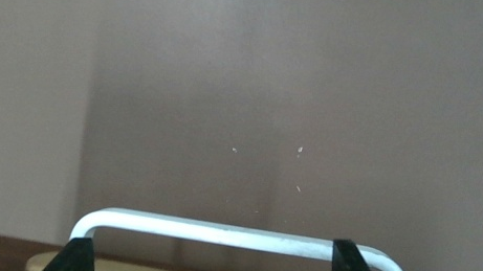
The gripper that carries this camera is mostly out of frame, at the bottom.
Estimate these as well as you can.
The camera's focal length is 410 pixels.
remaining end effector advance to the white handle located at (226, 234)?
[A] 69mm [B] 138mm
A
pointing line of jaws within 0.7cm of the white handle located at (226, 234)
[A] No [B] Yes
A
